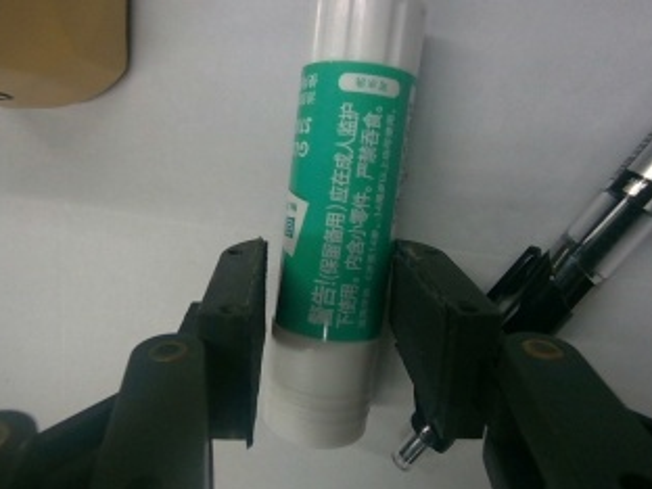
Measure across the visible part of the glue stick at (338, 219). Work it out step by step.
Actual size: about 1.9 cm
Edges: (287, 212), (391, 227)
Size in pixels = sqrt((391 - 287)^2 + (227 - 212)^2) = 105 px
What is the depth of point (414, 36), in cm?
7.6
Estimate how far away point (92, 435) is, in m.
0.06
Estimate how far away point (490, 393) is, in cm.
6.9
